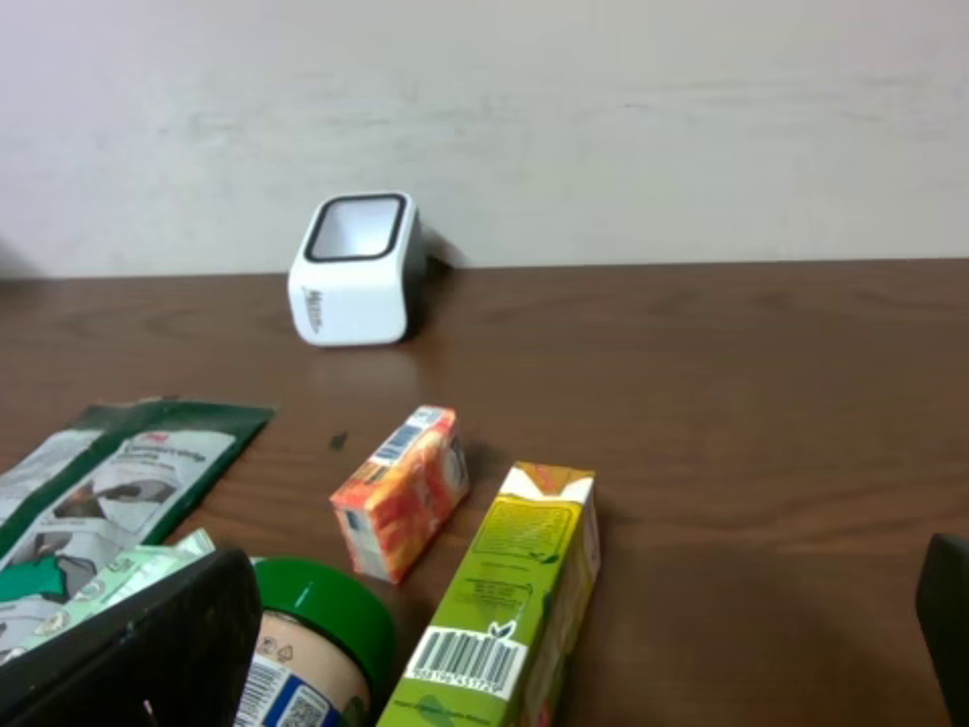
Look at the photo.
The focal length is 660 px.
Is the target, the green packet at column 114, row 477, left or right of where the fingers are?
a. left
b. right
a.
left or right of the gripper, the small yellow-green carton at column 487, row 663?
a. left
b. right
a.
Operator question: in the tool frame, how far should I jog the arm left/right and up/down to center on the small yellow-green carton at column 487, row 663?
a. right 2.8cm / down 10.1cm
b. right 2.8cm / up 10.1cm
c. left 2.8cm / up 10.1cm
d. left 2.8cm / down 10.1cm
d.
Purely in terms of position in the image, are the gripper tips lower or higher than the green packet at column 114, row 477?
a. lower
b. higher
a.
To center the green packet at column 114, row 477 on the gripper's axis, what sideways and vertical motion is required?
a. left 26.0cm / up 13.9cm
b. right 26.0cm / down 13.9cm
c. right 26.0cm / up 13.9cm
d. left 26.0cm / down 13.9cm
d.
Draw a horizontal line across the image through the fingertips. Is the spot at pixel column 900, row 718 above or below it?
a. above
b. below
b.
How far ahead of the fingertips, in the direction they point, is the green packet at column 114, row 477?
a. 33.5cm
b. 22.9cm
b.
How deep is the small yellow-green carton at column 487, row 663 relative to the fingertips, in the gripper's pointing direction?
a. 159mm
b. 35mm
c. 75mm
c.
